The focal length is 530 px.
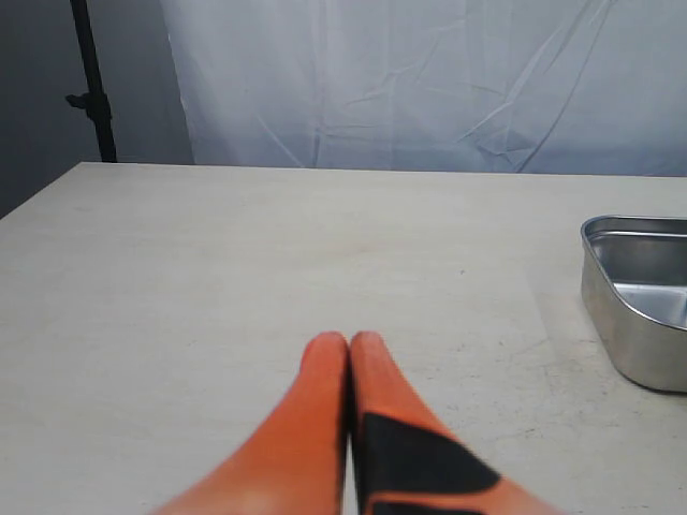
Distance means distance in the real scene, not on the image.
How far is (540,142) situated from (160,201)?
0.512 m

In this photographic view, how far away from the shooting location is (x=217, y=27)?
0.710m

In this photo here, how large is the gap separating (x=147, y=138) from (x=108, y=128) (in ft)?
0.179

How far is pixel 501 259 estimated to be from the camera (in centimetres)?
51.7

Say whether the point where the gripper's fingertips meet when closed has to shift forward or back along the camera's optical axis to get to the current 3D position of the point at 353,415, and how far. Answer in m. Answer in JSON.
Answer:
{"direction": "back", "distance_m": 0.019}

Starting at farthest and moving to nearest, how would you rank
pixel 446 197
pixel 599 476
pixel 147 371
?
pixel 446 197, pixel 147 371, pixel 599 476

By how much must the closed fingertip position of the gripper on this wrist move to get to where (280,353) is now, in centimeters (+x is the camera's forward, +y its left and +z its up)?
(28.3, 4.9, -5.9)

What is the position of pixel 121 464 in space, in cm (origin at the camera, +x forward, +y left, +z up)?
(32.1, 13.3, -13.8)

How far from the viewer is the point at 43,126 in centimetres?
85.8

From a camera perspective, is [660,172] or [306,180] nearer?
[306,180]

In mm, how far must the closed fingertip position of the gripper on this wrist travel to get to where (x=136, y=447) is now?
267

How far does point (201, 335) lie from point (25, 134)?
0.660m

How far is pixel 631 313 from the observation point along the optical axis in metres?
0.351

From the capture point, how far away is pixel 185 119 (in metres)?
0.784

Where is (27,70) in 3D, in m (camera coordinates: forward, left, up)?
(0.817, 0.482, 0.251)

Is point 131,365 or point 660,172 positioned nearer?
point 131,365

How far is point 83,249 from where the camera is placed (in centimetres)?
53.5

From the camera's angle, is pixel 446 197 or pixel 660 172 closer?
pixel 446 197

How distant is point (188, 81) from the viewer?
753 mm

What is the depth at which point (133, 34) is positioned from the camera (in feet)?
2.383

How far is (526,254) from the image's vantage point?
0.524 metres

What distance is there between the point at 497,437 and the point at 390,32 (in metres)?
0.527

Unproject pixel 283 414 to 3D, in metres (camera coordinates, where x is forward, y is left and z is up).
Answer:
(0.083, 0.009, -0.028)

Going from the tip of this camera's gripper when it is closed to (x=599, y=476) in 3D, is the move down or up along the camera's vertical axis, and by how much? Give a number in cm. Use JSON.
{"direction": "down", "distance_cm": 11.1}

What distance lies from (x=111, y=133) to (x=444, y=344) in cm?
60.6

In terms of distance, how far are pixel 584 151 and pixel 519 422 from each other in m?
0.511

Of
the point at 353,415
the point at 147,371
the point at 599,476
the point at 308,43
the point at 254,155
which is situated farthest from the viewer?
the point at 254,155
